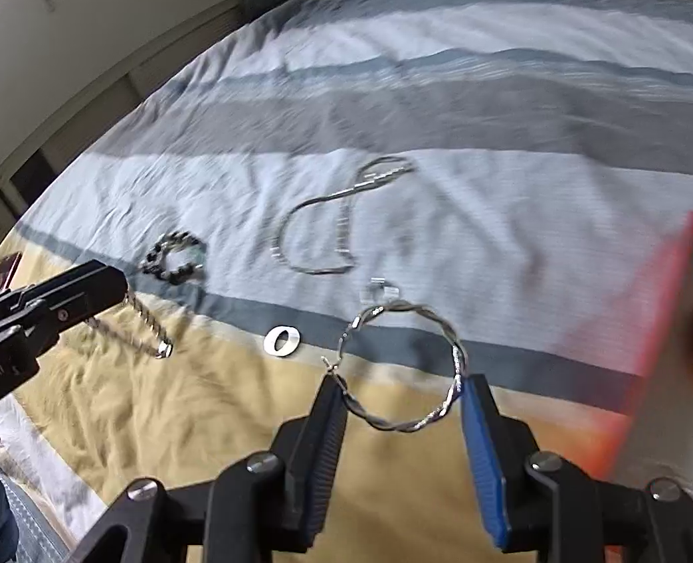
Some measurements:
> How far does the camera sit from the point at column 382, row 26 in mm? Answer in a sentence.
The camera is 676 millimetres from the point at column 382, row 26.
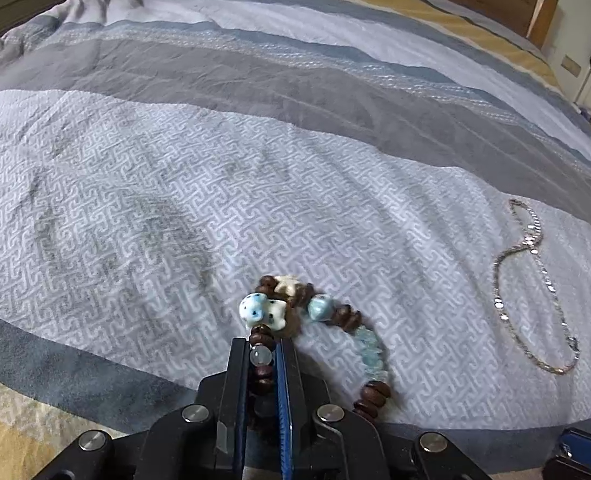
> How far does the camera sit from the striped bedspread located at column 146, row 164 in mm? Answer in a sentence.
The camera is 166 millimetres from the striped bedspread located at column 146, row 164.
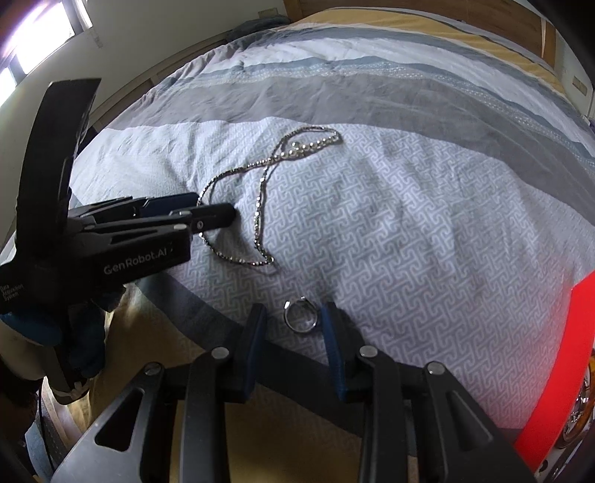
> How far does the camera sit from the point at column 247, row 62 in mm? Answer in a sentence.
The camera is 413 millimetres from the point at column 247, row 62.
